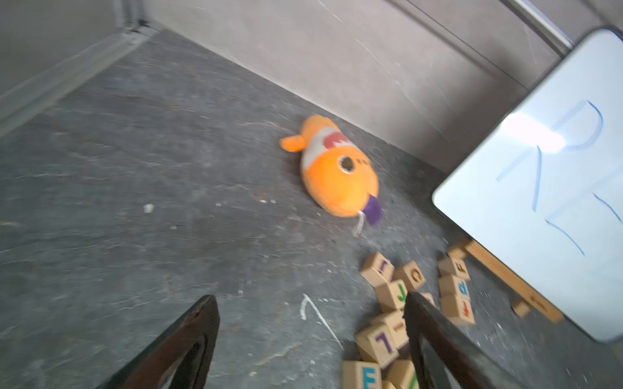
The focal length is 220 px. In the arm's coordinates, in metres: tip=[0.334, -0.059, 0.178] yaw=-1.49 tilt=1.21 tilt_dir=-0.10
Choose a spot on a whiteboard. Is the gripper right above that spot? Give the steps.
Whiteboard: at (533, 193)
Spot straight below the gripper: (236, 348)
Error right in the picture ≈ 0.386 m
Error up in the picture ≈ 0.190 m
Picture right, in the arm's axes = (cos(yaw), sin(yaw)) = (cos(-1.49), sin(-1.49)) = (0.081, -0.997)
Picture up, in the arm's axes = (-sin(yaw), cos(yaw)) = (0.997, 0.081)
Move = error right * picture right + error up * picture up = 0.386 * (0.081, -0.997) + 0.190 * (0.997, 0.081) = (0.221, -0.369) m
Goal = tip + move = (0.334, -0.059) + (0.221, -0.369) = (0.555, -0.428) m
Distance to move = sqrt(0.221^2 + (-0.369)^2) = 0.430 m
Lined up (within 0.02 m)? 0.430 >= 0.02, so no
